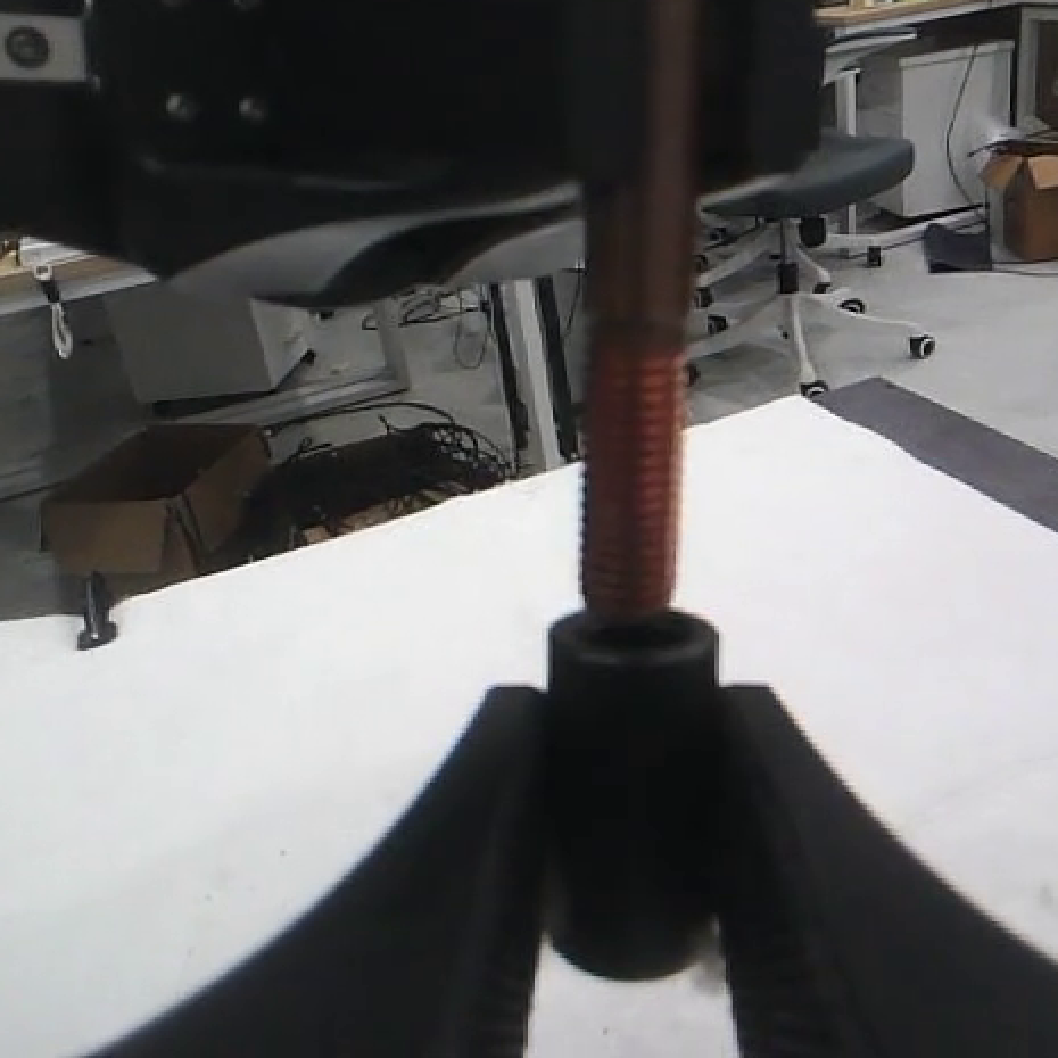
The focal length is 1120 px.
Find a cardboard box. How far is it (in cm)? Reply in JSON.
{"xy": [1050, 194], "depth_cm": 319.1}
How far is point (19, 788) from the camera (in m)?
0.558
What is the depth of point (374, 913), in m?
0.076
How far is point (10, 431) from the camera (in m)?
3.120
